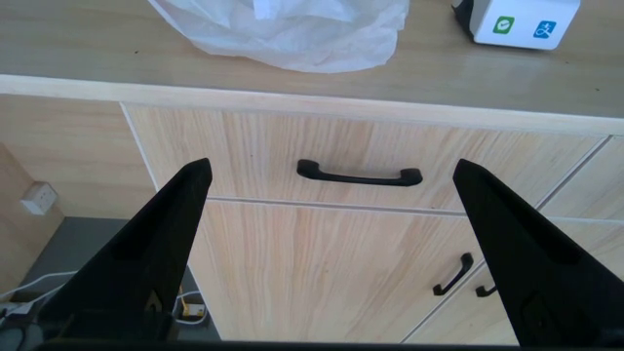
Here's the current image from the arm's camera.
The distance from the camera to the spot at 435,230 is 41.9 centimetres.
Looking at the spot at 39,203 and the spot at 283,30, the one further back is the spot at 39,203.
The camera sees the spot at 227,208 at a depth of 39.1 centimetres.
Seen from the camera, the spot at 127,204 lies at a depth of 113.5 centimetres.
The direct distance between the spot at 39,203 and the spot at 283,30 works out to 120.5 centimetres.
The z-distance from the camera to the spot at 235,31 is 22.0 centimetres.
